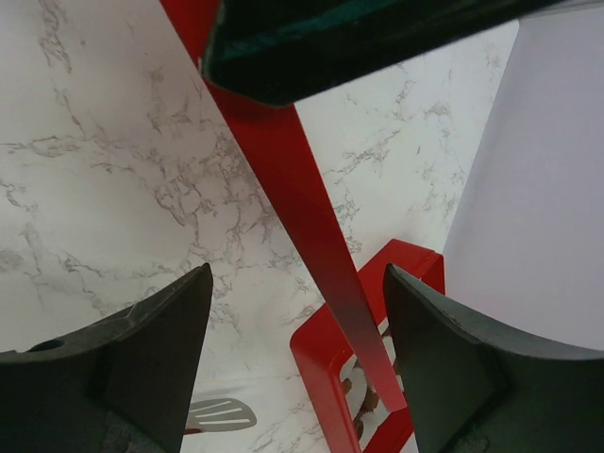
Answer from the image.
* **nearer to lens (the spot at pixel 578,131 / the spot at pixel 178,211):** The spot at pixel 178,211
* **the spot at pixel 90,27 observed depth:** 19.7 cm
* **lens-to-spot at pixel 55,88 distance:** 19.3 cm
* **nearer the camera, the spot at pixel 495,88 or the spot at pixel 424,385:** The spot at pixel 424,385
* **viewer distance to the spot at pixel 137,363:** 8.5 cm
* **3D dist the spot at pixel 178,211 to the spot at pixel 495,88:** 55.7 cm
